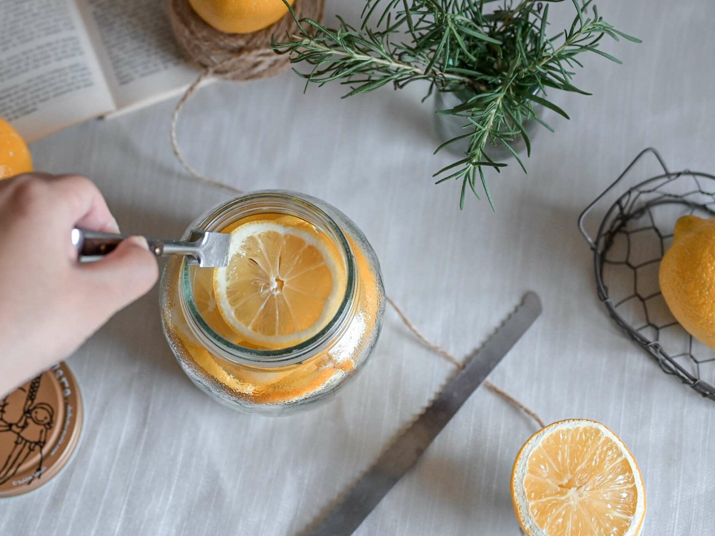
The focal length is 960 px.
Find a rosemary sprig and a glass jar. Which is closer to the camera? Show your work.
Rosemary sprig: at (461, 50), depth ≈ 48.3 cm
Glass jar: at (283, 364), depth ≈ 42.7 cm
Compare the depths: 42.7 < 48.3
Closer: glass jar
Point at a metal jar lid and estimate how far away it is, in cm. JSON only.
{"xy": [19, 439], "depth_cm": 52.3}
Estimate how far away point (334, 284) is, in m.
0.442
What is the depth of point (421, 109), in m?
0.564
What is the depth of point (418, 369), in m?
0.534
